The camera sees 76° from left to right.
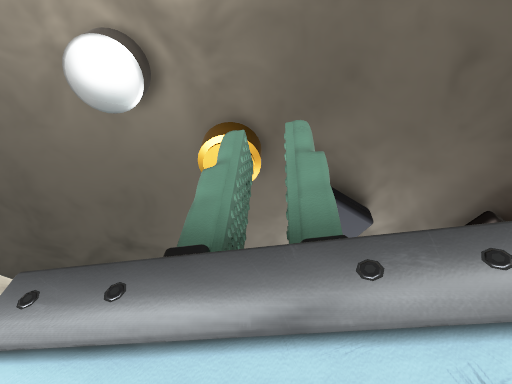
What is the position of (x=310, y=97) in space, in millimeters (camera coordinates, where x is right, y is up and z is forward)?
(42, 74, 254)

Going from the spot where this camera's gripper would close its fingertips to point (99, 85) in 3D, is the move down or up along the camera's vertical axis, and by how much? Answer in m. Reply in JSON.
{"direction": "up", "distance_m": 0.054}

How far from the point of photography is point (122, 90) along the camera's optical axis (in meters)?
0.234

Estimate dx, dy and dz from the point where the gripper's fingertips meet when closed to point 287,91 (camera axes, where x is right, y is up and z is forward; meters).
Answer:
(0.018, 0.056, 0.100)

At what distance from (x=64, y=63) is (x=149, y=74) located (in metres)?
0.055

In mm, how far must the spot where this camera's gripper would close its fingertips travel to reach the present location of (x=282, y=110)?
119

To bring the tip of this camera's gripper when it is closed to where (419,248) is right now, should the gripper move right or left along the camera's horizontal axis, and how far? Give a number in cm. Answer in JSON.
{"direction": "right", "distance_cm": 2.4}

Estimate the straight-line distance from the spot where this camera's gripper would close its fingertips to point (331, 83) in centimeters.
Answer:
12.4

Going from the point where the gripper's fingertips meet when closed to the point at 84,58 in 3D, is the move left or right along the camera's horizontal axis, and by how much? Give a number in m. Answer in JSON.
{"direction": "left", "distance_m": 0.122}

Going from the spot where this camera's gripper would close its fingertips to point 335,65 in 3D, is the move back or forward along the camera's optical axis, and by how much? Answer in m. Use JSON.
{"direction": "forward", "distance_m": 0.088}

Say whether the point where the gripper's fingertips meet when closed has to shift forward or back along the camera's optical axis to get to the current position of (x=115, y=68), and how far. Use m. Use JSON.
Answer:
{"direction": "forward", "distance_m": 0.073}

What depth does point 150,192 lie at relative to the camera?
316 mm

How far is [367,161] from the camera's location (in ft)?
0.945

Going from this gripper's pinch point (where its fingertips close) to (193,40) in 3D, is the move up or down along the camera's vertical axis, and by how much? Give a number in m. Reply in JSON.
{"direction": "up", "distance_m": 0.085}

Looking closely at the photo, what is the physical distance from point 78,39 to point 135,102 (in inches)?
2.02

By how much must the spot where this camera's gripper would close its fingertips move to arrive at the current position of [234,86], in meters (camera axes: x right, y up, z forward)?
(-0.022, 0.059, 0.099)

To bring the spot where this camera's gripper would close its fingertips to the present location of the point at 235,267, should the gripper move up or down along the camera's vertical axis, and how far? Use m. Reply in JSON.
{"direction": "down", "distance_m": 0.037}

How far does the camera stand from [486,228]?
2.37 inches

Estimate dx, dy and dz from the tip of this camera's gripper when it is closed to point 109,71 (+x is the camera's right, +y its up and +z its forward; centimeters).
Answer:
(-10.7, 6.2, 7.5)

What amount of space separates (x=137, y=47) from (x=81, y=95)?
0.054 m
